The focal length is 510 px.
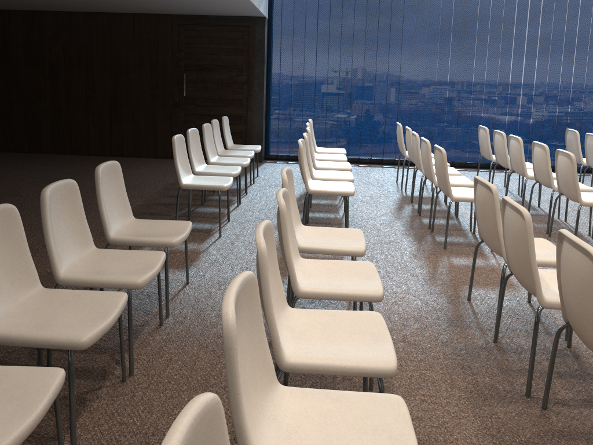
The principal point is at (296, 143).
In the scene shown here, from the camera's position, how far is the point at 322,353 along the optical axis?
6.16 feet

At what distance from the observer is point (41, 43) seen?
867 cm

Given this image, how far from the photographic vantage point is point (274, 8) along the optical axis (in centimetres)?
861

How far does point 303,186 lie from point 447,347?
4221 millimetres

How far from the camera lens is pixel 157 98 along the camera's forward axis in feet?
28.5

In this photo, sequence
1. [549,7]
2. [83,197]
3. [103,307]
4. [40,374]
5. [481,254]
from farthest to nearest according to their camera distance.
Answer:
[549,7]
[83,197]
[481,254]
[103,307]
[40,374]

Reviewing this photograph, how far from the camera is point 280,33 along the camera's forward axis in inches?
342

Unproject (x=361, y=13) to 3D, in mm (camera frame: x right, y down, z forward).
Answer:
(1089, -2209, 8559)

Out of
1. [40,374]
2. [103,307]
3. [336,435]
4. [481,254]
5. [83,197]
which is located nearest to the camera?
[336,435]

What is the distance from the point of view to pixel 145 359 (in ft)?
8.66

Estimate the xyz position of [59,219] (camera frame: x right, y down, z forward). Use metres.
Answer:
(-1.25, 0.40, 2.67)

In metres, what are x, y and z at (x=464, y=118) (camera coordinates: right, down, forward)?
(2.87, -0.44, 8.68)

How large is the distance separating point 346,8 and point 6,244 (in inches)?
284

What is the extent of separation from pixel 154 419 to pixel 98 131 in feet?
24.1

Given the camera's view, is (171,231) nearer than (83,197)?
Yes

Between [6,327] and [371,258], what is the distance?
9.41ft

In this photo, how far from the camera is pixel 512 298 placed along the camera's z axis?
3.54 m

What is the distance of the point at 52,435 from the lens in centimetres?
207

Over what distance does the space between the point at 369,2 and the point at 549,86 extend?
3.34 metres

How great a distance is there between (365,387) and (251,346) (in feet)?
3.32

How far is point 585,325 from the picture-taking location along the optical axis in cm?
194

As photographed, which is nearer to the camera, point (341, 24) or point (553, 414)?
point (553, 414)

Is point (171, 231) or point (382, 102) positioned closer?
point (171, 231)
